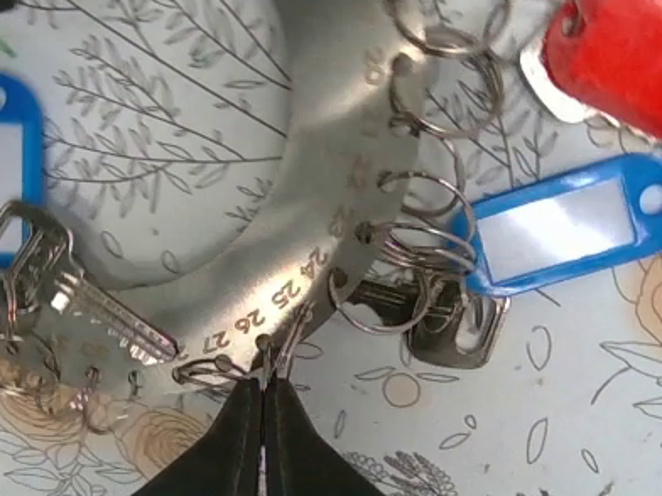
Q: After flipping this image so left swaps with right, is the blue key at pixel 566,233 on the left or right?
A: Left
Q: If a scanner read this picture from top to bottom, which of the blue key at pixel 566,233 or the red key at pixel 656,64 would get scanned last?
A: The blue key
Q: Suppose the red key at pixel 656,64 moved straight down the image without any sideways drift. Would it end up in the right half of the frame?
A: Yes
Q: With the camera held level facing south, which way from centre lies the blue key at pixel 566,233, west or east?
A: West
